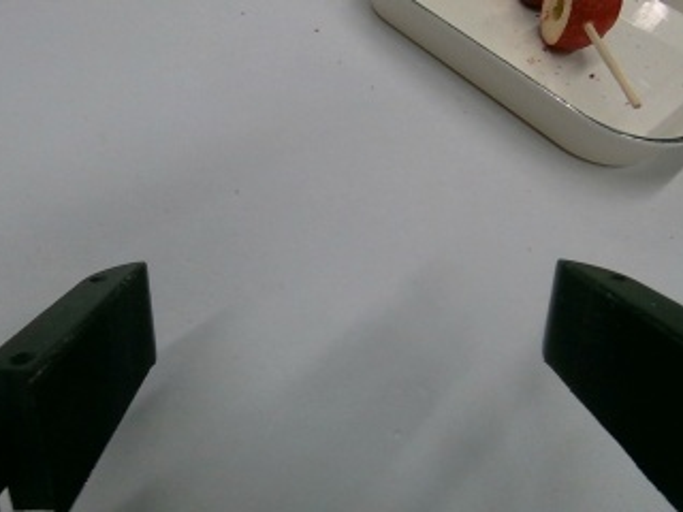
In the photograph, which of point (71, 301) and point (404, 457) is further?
point (404, 457)

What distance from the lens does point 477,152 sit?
0.553 ft

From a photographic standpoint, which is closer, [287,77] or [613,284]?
[613,284]

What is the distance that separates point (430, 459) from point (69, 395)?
0.265 ft

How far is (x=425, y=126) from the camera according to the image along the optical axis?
171 millimetres

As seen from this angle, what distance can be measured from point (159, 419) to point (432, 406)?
6.6 cm

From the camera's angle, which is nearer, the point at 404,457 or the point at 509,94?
the point at 404,457

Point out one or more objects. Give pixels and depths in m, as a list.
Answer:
- tray (532, 99): 0.168 m
- skewer (613, 67): 0.200 m

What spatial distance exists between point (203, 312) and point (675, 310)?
0.098 m

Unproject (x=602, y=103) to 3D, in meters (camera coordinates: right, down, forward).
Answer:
(0.103, -0.060, 0.191)

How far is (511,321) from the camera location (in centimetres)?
13.4

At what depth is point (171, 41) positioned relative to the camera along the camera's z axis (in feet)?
0.575

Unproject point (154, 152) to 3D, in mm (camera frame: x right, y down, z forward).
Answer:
(-60, -33, 145)

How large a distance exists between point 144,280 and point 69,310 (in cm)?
1.8

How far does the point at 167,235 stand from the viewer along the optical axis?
0.425 ft

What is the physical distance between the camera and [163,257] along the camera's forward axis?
0.413 ft

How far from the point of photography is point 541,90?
0.163 metres

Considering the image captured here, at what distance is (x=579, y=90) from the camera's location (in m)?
0.193
